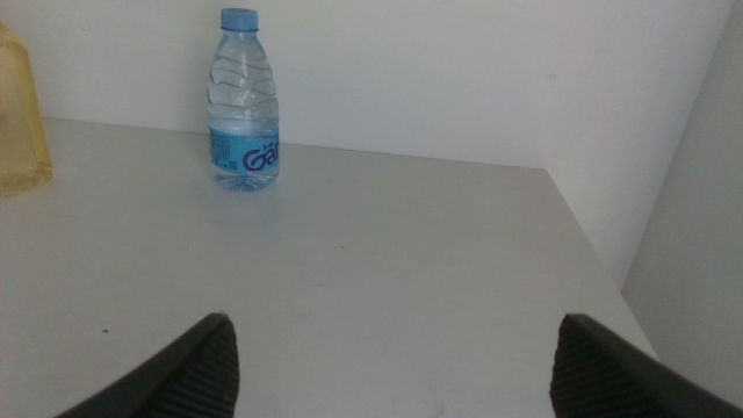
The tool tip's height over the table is 5.7 inches.
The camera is 8.9 inches above the table.
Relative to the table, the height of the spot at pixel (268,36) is 5.2 inches.
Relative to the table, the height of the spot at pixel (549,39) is 6.1 inches.
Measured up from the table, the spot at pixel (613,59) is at 5.5 inches.
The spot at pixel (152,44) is 4.3 inches above the table.
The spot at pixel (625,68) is 5.2 inches above the table.
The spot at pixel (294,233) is 0.0 inches above the table.
